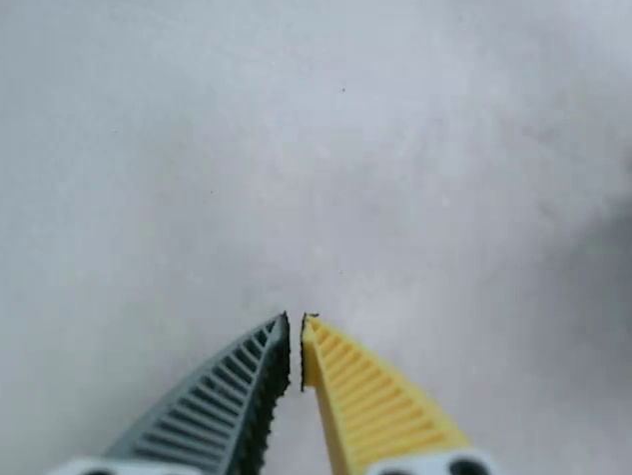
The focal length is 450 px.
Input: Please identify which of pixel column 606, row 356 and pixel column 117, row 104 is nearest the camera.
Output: pixel column 606, row 356
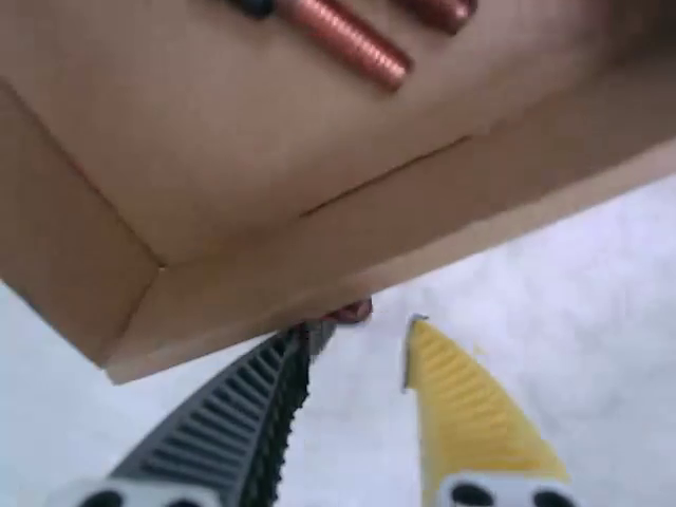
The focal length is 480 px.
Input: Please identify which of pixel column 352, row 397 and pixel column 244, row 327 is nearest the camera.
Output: pixel column 244, row 327
